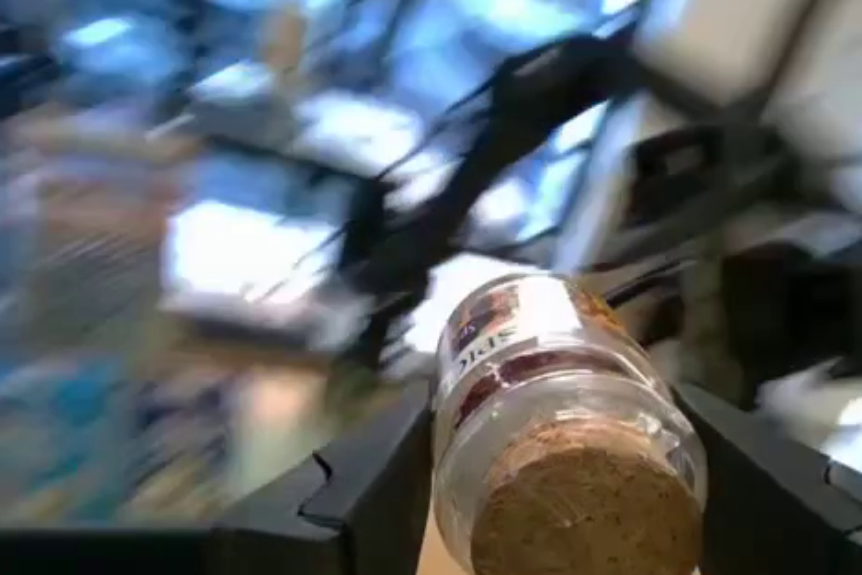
Straight-line range from the fingertips to the cork stopper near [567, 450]: 0.03 m.
